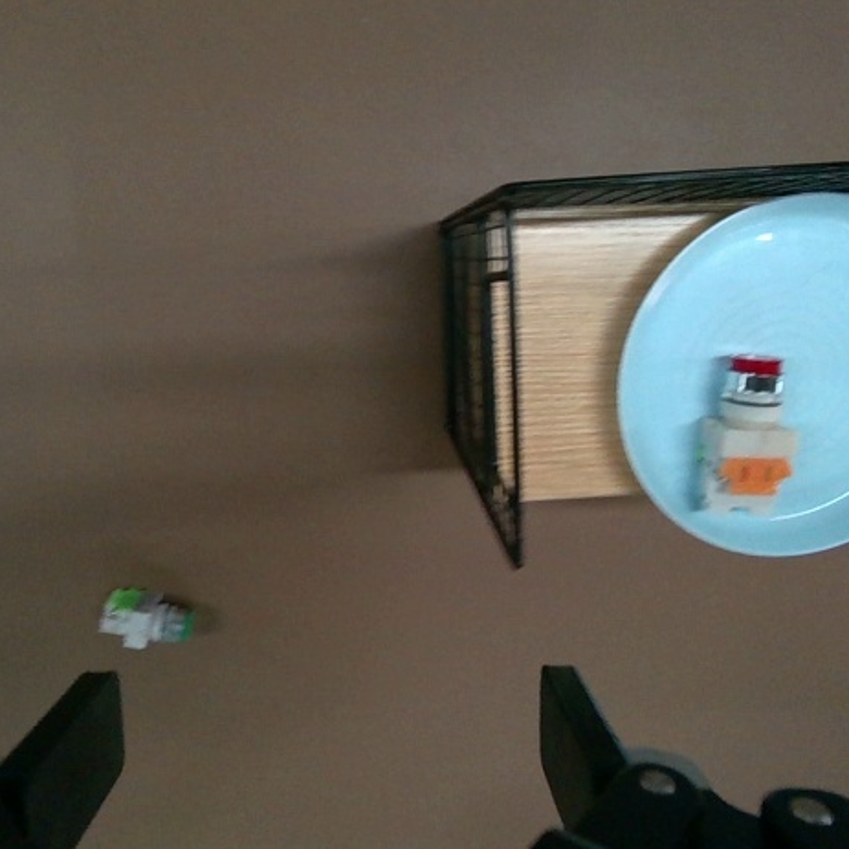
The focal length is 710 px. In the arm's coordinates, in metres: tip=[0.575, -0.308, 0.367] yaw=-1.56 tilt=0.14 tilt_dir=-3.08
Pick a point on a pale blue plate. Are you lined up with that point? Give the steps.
Pale blue plate: pixel (837, 285)
Where the gripper would land: (361, 383)
Gap right in the image ≈ 0.246 m
Gap up in the image ≈ 0.076 m
Image right, in the arm's axes = (cos(yaw), sin(yaw)) = (cos(-1.56), sin(-1.56)) = (0.011, -1.000)
Image up, in the arm's axes = (-sin(yaw), cos(yaw)) = (1.000, 0.011)
Move = gap right × image right + gap up × image up = 0.246 × (0.011, -1.000) + 0.076 × (1.000, 0.011) = (0.079, -0.245) m
Target = tip + move = (0.575, -0.308) + (0.079, -0.245) = (0.654, -0.553) m
Length of the move = √(0.079² + (-0.245)²) = 0.257 m
Lined up (within 0.02 m)? 0.257 ≥ 0.02, so no
